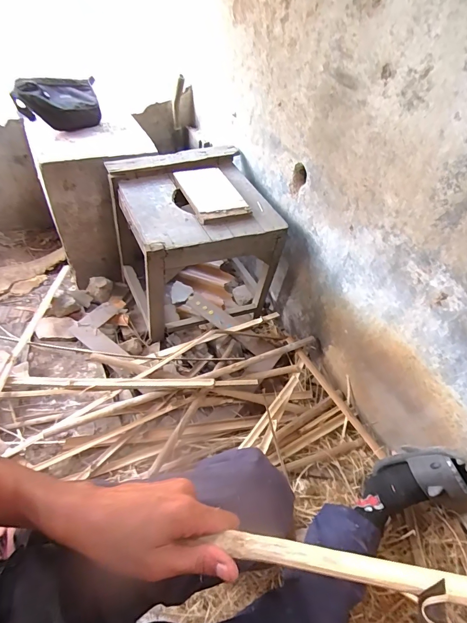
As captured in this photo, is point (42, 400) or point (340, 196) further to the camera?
point (42, 400)

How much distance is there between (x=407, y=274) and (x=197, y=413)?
0.69 m

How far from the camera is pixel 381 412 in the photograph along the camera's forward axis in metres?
1.01

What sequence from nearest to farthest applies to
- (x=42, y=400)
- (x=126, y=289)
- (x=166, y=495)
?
1. (x=166, y=495)
2. (x=42, y=400)
3. (x=126, y=289)

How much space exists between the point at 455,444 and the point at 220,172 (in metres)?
1.00

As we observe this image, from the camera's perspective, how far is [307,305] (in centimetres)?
113.8

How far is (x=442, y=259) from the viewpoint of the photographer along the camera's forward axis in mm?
704

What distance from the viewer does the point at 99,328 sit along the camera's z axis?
1.19 metres

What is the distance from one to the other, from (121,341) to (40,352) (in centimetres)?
24.6

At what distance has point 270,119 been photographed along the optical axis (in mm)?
1041

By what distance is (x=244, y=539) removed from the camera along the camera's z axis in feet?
0.94

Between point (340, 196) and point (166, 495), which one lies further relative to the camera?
point (340, 196)

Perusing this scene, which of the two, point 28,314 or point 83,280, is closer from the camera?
point 28,314

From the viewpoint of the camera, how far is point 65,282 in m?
1.32

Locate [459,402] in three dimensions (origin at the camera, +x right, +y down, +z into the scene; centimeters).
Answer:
(49.3, 19.9, 76.3)

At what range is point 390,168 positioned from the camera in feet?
2.43

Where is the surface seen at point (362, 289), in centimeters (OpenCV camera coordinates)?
(34.0, -5.7, 91.8)

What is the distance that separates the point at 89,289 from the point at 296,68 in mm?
982

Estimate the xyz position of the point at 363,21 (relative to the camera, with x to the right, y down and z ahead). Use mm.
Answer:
(265, -593, 712)

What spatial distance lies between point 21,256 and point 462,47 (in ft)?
5.03

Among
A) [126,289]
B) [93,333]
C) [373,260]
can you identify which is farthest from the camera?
[126,289]

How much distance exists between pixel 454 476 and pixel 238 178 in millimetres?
1014

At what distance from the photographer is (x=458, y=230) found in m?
0.66
